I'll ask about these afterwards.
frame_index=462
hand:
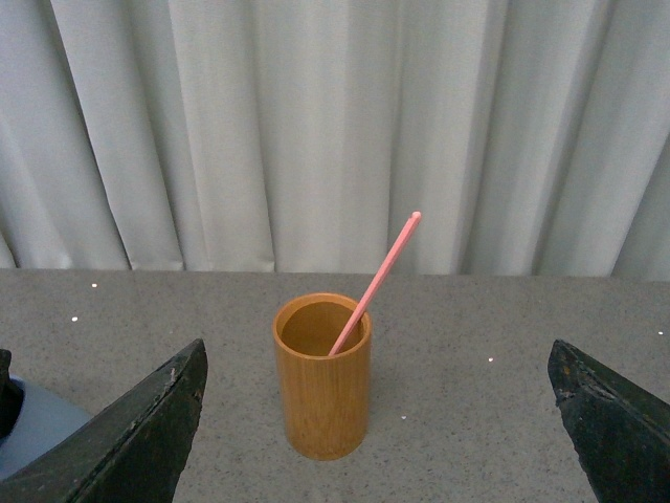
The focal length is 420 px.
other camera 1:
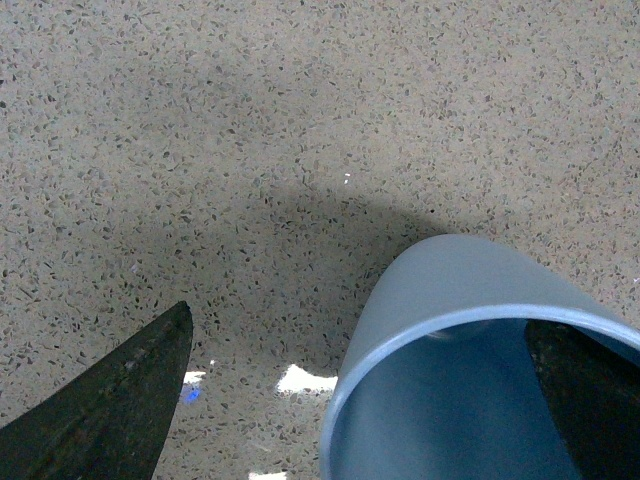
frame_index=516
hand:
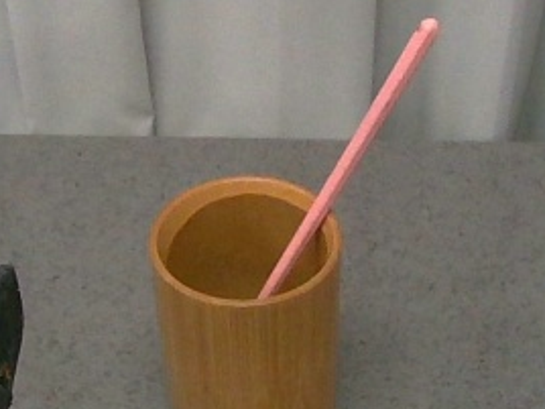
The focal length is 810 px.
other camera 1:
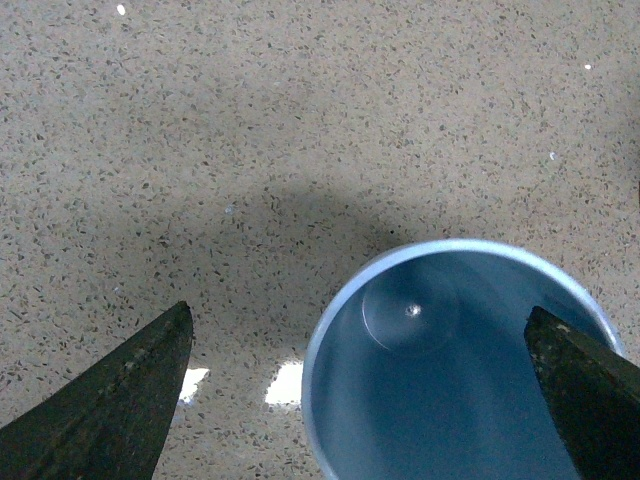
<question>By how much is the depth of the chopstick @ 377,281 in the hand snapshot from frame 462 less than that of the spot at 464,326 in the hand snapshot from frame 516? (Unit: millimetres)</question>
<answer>141</answer>
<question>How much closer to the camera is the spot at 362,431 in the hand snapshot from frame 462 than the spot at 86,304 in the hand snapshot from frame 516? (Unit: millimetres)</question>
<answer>112</answer>
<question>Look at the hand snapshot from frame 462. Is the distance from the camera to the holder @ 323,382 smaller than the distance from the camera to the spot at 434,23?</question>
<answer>yes</answer>
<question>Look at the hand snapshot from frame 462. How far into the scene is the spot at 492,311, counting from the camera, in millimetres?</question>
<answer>559</answer>
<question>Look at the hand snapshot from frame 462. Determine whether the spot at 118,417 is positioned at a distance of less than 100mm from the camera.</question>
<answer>yes</answer>
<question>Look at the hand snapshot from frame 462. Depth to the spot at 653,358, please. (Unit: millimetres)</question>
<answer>485</answer>
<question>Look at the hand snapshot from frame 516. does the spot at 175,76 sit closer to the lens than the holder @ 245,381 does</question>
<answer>no</answer>
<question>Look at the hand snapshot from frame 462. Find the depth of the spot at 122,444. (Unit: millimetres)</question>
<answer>67</answer>
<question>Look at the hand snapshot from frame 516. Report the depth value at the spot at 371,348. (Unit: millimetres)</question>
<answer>468</answer>
